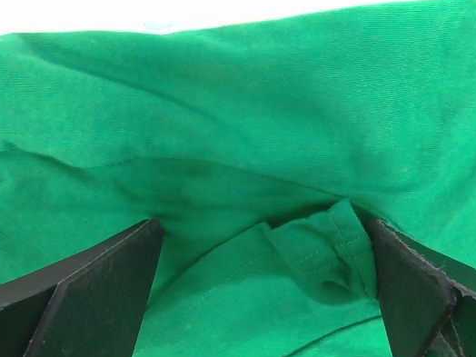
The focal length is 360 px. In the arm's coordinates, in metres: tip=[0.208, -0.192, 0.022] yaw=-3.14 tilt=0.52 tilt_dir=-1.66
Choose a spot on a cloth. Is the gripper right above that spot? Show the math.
Cloth: at (259, 136)
Spot straight below the gripper: (262, 227)
Offset right in the picture ≈ -0.001 m
Offset up in the picture ≈ 0.039 m
Picture right, in the arm's axes = (cos(yaw), sin(yaw)) = (cos(-3.14), sin(-3.14)) = (-1.000, -0.002)
Picture up, in the arm's axes = (-sin(yaw), cos(yaw)) = (0.002, -1.000)
Move = offset right * picture right + offset up * picture up = -0.001 * (-1.000, -0.002) + 0.039 * (0.002, -1.000) = (0.001, -0.039) m
Target = tip + move = (0.208, -0.192) + (0.001, -0.039) = (0.209, -0.231) m
Distance to move = sqrt(0.001^2 + (-0.039)^2) = 0.039 m
Lined up (within 0.02 m)? 0.039 >= 0.02, so no
